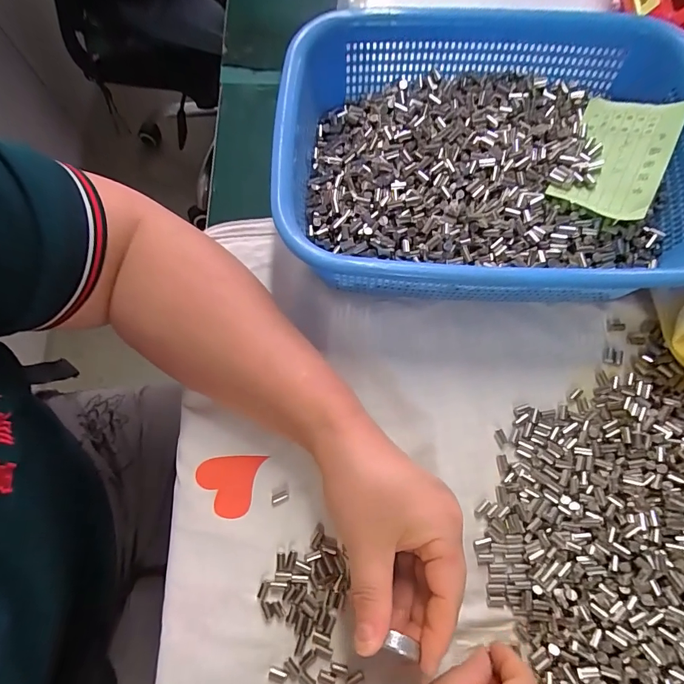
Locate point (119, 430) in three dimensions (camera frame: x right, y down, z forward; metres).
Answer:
(-0.235, 0.095, 0.430)

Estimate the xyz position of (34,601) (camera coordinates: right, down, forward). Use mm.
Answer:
(-180, 153, 229)

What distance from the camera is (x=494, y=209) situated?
0.982 ft

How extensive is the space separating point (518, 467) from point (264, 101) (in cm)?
37.7

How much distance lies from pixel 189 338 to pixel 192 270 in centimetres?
4.4

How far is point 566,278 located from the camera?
248 mm

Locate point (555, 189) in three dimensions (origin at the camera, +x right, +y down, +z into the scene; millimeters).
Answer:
(150, -105, 305)

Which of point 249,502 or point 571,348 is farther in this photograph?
point 571,348

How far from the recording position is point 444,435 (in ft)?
0.930

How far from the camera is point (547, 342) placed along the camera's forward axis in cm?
30.8

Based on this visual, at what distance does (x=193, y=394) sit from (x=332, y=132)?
0.229 m

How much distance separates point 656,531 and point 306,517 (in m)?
0.219

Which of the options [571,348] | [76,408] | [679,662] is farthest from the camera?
[76,408]

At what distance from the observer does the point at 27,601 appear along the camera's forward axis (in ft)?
0.727

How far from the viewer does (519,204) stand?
0.299 metres

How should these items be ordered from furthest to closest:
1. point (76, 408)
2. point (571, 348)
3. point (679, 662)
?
point (76, 408)
point (571, 348)
point (679, 662)

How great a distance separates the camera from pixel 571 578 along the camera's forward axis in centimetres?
24.2

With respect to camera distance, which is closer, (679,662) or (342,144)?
(679,662)

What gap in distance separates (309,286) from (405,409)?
120mm

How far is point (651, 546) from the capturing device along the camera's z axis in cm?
23.9

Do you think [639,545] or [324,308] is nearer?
[639,545]

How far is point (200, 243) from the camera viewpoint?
0.277m
